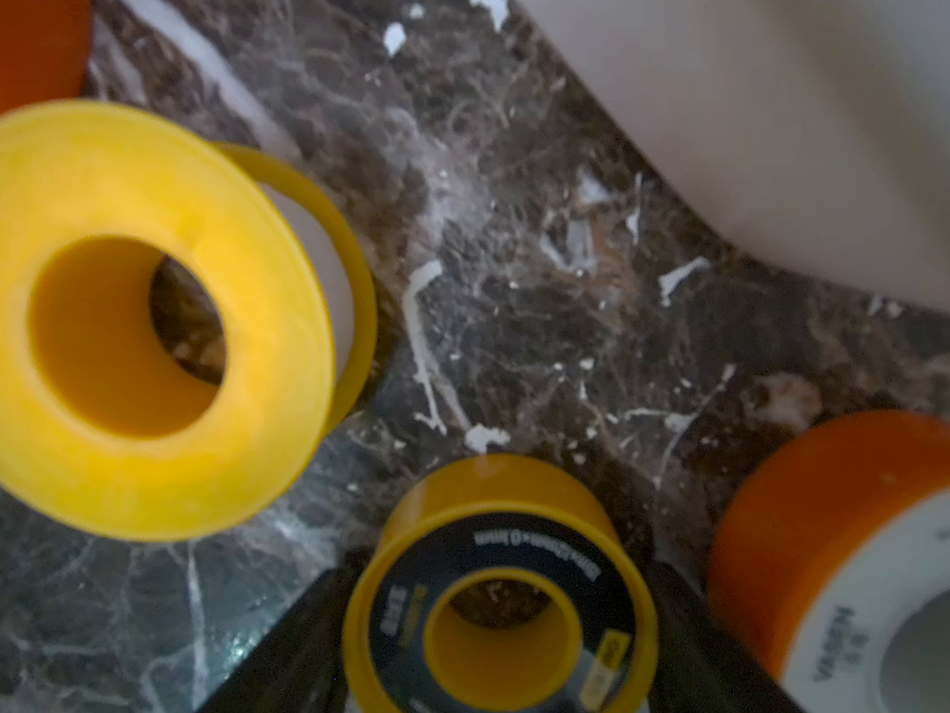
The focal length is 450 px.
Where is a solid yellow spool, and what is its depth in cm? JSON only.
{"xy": [116, 319], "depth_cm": 7.3}
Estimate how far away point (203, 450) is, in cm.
6.5
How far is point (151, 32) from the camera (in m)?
0.076
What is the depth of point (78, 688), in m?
0.102
